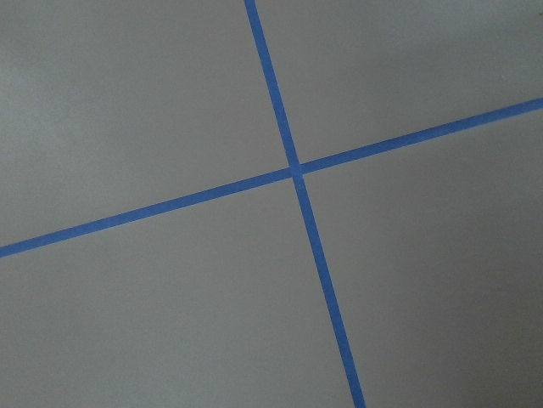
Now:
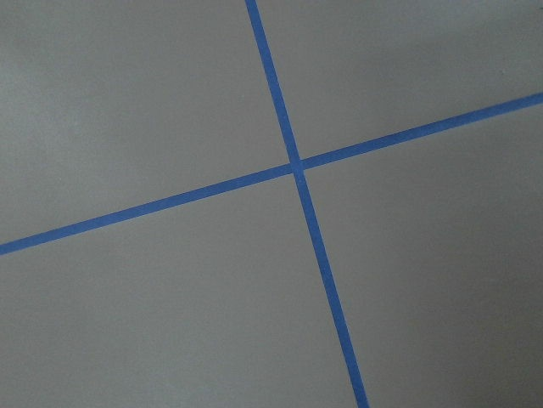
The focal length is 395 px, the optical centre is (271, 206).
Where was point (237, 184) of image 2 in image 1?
[237, 188]
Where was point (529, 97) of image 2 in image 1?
[528, 103]
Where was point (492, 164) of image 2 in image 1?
[491, 169]
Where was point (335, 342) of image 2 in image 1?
[333, 347]
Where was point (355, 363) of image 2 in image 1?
[353, 367]
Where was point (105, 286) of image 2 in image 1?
[104, 289]
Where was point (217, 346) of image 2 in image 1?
[216, 349]
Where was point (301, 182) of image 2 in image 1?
[300, 186]
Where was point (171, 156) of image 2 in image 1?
[171, 160]
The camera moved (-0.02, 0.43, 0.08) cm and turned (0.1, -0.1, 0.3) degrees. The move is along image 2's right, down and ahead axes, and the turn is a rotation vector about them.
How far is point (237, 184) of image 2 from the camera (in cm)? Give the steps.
In image 1: (237, 188)
Lens distortion: small
Corrected for the turn = (237, 188) rotated by (-0.1, 0.1, -0.3) degrees = (238, 189)
Disparity in y = 189 - 184 = 5 px, too small to triangulate
Estimated depth ≈ 37.5 cm
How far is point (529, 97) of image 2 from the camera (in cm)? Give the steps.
In image 1: (528, 103)
Lens distortion: small
Corrected for the turn = (528, 103) rotated by (-0.1, 0.1, -0.3) degrees = (528, 102)
Disparity in y = 102 - 97 = 5 px, too small to triangulate
Estimated depth ≈ 36.1 cm
